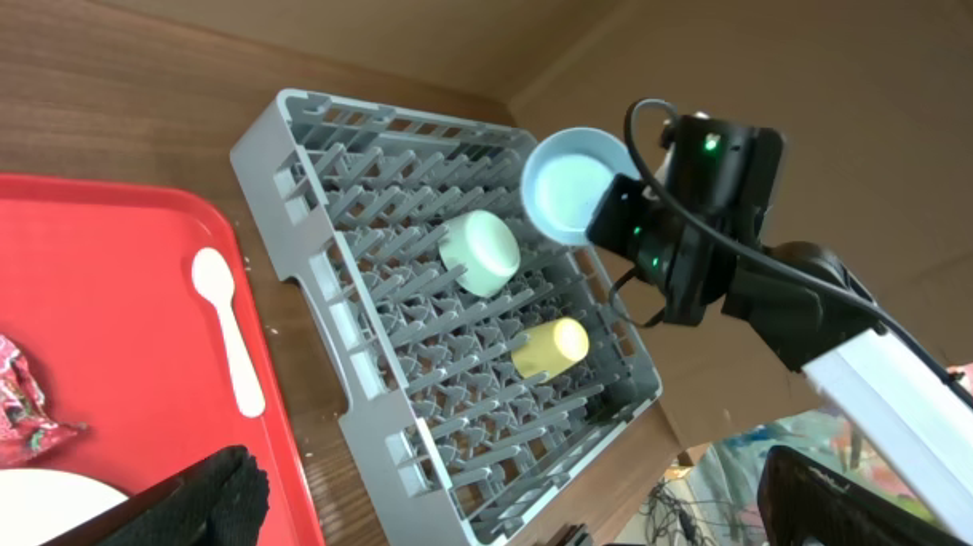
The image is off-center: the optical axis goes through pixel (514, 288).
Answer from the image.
Q1. Tell me where the red candy wrapper is, measured from the fingertips: x, y, z in centimetres, camera axes x right, y forward, z up.
A1. (-30.6, 23.5, -6.0)

